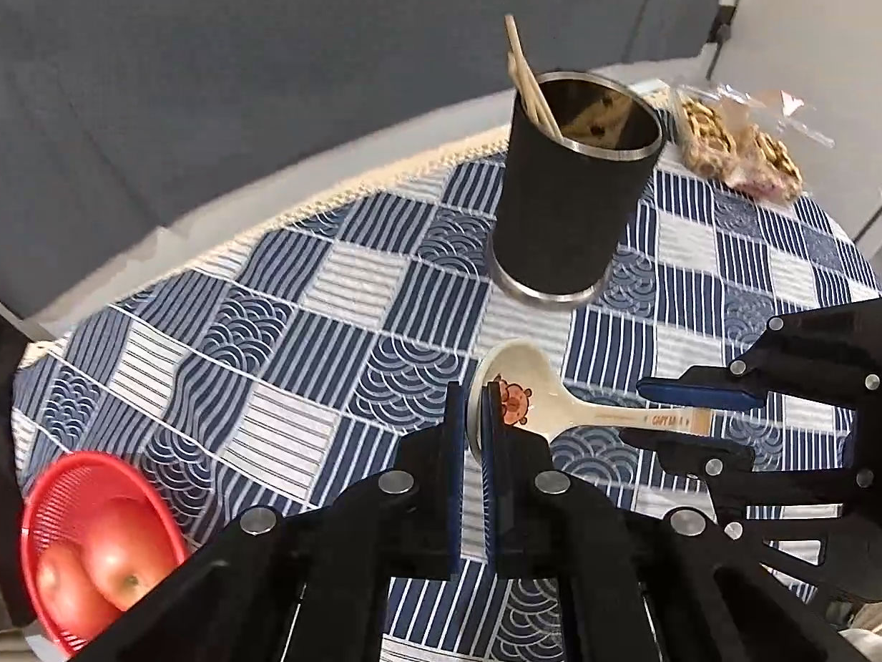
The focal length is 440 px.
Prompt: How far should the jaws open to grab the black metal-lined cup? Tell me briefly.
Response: The black metal-lined cup has a width of 9.4 cm.

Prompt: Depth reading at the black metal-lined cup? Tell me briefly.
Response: Relative to the camera, the black metal-lined cup sits at a depth of 27.4 cm.

